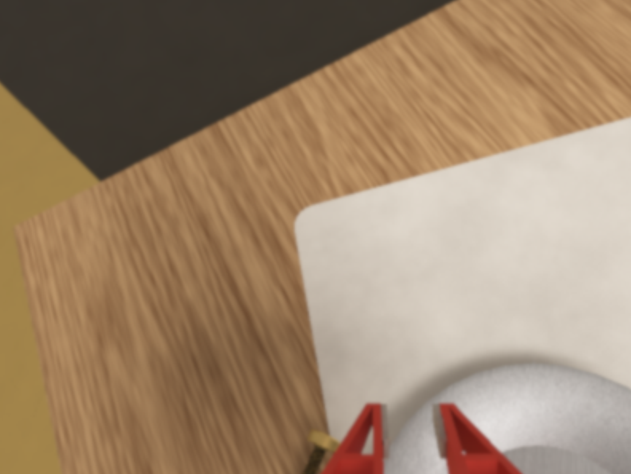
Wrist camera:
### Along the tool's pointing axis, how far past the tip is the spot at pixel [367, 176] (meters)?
Looks like 0.212 m.

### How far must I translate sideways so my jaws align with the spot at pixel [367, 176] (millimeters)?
Looks like 11 mm to the left.

